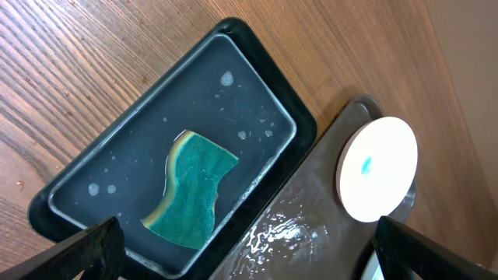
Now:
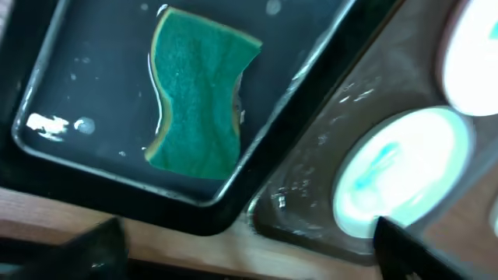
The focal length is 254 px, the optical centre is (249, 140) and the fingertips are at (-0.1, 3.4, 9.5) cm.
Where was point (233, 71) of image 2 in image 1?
[221, 172]
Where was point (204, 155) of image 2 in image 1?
[190, 228]
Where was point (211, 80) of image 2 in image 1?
[206, 175]
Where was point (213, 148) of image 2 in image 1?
[197, 223]
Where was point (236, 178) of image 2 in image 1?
[204, 251]
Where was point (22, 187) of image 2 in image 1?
[48, 235]
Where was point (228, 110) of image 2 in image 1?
[212, 196]
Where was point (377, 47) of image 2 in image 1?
[301, 170]
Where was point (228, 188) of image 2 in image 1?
[195, 261]
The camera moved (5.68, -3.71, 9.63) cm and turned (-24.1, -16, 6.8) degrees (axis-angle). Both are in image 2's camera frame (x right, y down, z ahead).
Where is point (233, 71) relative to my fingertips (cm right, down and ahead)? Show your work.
In image 1: (221, 172)
Lens distortion: small
Corrected for the turn = (221, 172) rotated by (24.1, 16, -6.8) degrees = (291, 61)
Parallax in x = 291 - 233 = 58 px
Pixels from centre = 291 - 249 = 42 px
Depth = (focal length * move right - pixels from centre * move ahead) / parallax = (254 * 5.68 - 42 * 9.63) / 58 = (1442.72 - 404.46) / 58 = 1038.26 / 58 = 17.9 cm
Right of the camera = (x - centre x) * depth / focal length = (233 - 249) * 17.9 / 254 = -1.1 cm
Down from the camera = (y - centre y) * depth / focal length = (71 - 140) * 17.9 / 254 = -4.9 cm
From the fingertips = (right, down, depth) - fingertips = (-1.1, -4.9, 17.9) - (-0.1, 3.4, 9.5) = (-1.0, -8.3, 8.4) cm
Between the fingers? no
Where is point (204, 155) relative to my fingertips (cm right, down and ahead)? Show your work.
In image 1: (190, 228)
Lens distortion: small
Corrected for the turn = (190, 228) rotated by (24.1, 16, -6.8) degrees = (268, 119)
Parallax in x = 268 - 204 = 64 px
Pixels from centre = 268 - 249 = 19 px
Depth = (focal length * move right - pixels from centre * move ahead) / parallax = (254 * 5.68 - 19 * 9.63) / 64 = (1442.72 - 182.97) / 64 = 1259.75 / 64 = 19.7 cm
Right of the camera = (x - centre x) * depth / focal length = (204 - 249) * 19.7 / 254 = -3.5 cm
Down from the camera = (y - centre y) * depth / focal length = (155 - 140) * 19.7 / 254 = 1.2 cm
From the fingertips = (right, down, depth) - fingertips = (-3.5, 1.2, 19.7) - (-0.1, 3.4, 9.5) = (-3.4, -2.2, 10.2) cm
Between the fingers? no
